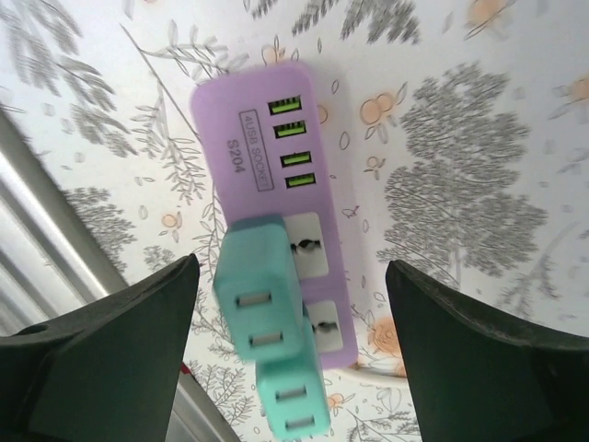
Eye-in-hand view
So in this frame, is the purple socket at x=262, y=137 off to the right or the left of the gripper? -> left
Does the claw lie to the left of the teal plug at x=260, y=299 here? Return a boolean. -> false
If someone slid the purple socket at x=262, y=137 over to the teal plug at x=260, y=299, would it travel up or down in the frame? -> down
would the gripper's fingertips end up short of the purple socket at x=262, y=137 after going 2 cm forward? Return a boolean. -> true
